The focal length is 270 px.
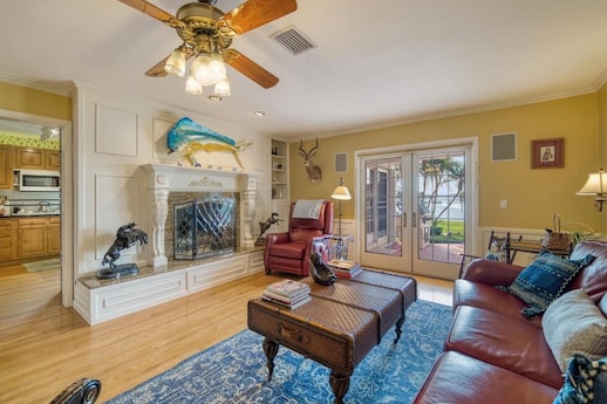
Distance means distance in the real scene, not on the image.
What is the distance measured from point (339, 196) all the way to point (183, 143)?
2.35 meters

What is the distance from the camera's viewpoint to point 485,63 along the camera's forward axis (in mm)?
2462

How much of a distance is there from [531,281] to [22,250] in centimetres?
721

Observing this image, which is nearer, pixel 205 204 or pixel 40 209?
pixel 205 204

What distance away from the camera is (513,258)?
10.9 feet

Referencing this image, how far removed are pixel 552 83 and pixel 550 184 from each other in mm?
1143

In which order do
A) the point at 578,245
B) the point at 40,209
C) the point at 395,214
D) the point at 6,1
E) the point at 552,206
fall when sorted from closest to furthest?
the point at 6,1
the point at 578,245
the point at 552,206
the point at 395,214
the point at 40,209

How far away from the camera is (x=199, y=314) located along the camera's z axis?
2804 millimetres

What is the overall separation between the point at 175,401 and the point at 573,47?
3.85 meters

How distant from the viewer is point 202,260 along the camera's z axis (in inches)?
144

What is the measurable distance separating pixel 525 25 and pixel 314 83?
1.70 m

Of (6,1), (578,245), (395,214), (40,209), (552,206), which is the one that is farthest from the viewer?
(40,209)

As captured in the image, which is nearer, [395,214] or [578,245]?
[578,245]

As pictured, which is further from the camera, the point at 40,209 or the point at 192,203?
the point at 40,209

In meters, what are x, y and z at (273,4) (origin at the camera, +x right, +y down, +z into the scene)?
(-0.14, -0.94, 1.28)

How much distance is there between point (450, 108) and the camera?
3.68m

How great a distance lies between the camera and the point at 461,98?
3.34 meters

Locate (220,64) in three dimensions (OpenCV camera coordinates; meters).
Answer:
(-0.48, -0.79, 1.54)

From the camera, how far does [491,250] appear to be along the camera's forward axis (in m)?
3.38

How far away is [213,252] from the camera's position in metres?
4.02

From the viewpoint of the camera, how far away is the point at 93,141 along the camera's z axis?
293 centimetres

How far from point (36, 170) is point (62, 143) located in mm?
3303

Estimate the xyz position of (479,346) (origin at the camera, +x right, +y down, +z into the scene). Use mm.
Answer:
(868, 708, 1389)
